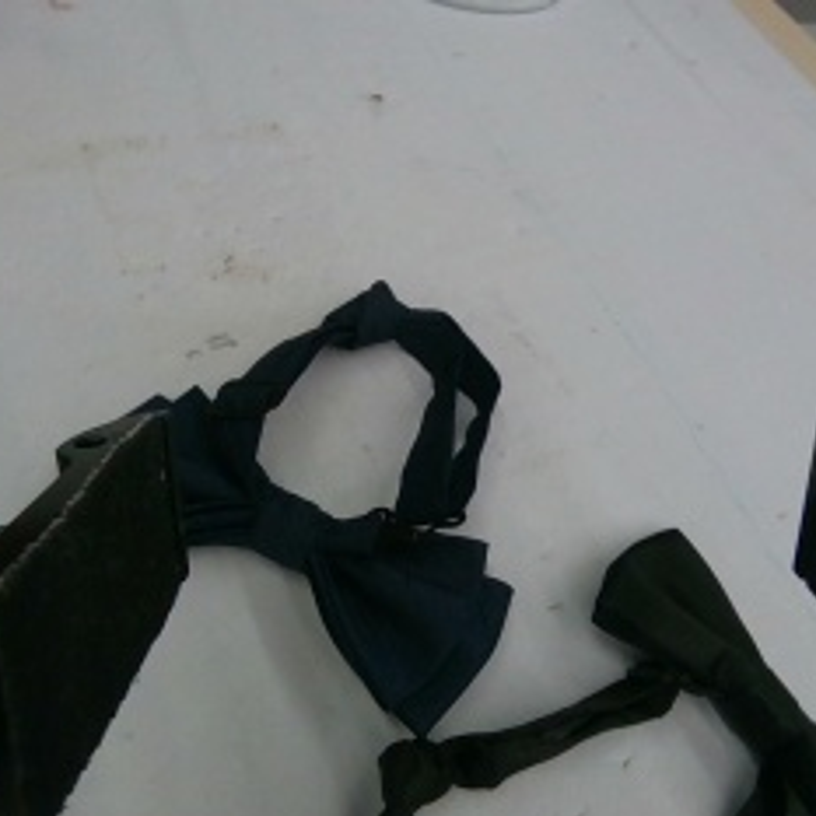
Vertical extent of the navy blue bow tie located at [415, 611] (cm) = 2.2
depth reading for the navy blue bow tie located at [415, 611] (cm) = 18.7
